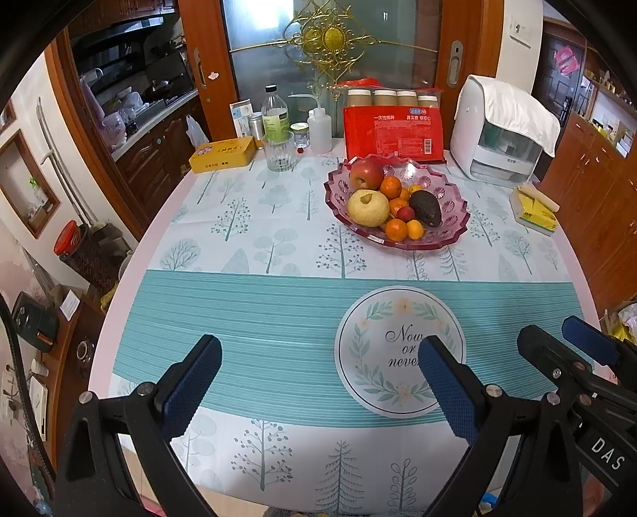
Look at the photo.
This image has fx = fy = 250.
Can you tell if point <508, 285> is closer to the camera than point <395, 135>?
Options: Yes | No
Yes
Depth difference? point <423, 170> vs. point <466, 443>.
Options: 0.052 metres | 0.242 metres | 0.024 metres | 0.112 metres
0.242 metres
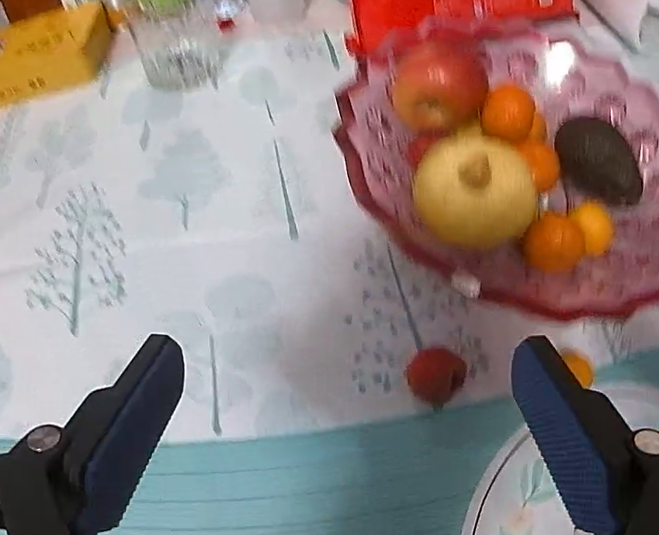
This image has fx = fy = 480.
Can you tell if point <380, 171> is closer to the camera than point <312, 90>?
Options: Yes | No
Yes
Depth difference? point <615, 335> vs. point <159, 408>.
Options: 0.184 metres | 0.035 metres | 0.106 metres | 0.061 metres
0.184 metres
